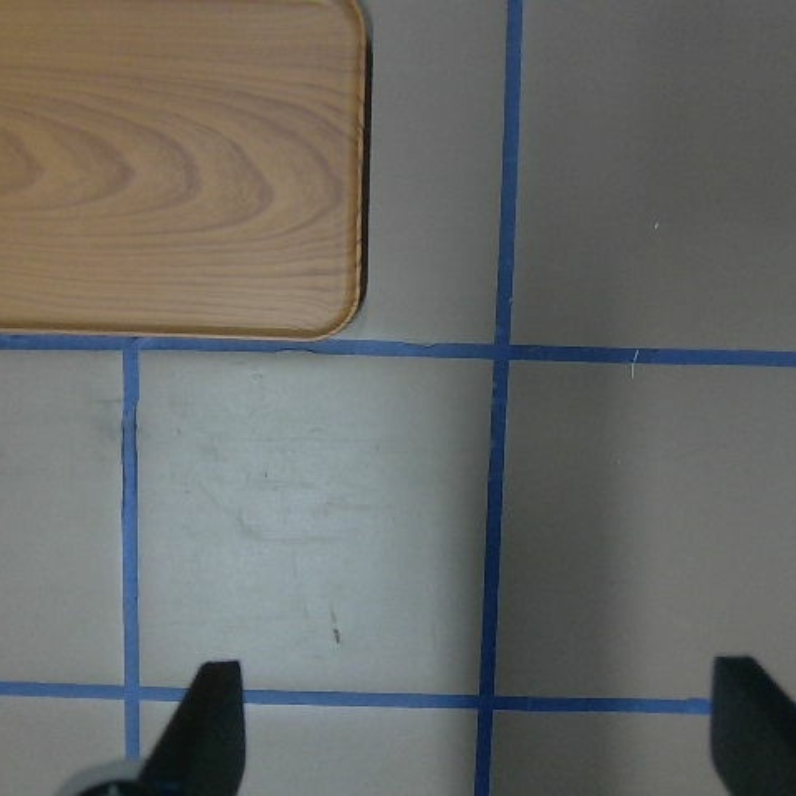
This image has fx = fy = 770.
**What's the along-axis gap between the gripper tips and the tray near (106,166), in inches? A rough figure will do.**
14 in

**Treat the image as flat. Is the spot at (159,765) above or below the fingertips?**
below

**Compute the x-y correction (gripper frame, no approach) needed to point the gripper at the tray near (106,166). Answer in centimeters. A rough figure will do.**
21 cm left and 17 cm up

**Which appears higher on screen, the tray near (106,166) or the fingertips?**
the tray near (106,166)

